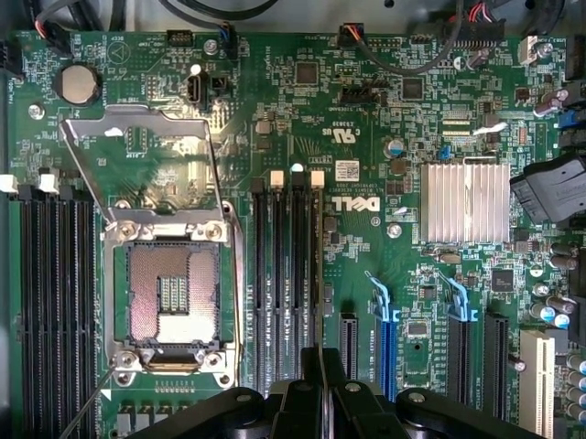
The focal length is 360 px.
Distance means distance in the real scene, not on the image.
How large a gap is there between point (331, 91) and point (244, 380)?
169 mm

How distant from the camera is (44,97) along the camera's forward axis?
0.646 ft

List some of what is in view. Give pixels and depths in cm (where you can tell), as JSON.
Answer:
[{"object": "green motherboard", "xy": [367, 91], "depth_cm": 19.4}, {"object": "ram", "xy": [320, 333]}, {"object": "square silver-framed CPU socket", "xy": [173, 294], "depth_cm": 19.9}, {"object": "small silver finned heatsink", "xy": [464, 203], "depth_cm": 19.0}]

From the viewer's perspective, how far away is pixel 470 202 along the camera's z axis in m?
0.190

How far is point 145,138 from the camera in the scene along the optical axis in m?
0.199

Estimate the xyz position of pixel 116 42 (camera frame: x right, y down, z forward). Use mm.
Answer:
(-97, -100, 197)

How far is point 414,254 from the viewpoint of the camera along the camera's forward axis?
20.1 centimetres

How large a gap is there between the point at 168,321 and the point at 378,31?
20.8 cm

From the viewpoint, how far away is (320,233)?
0.636 feet

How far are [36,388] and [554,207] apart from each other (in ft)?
0.885

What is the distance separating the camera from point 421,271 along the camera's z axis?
0.662 feet

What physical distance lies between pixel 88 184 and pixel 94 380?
114mm

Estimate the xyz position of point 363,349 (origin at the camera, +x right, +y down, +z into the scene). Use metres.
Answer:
(0.040, 0.071, 0.203)

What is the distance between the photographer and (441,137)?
20.0cm

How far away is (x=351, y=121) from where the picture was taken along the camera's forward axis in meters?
0.199
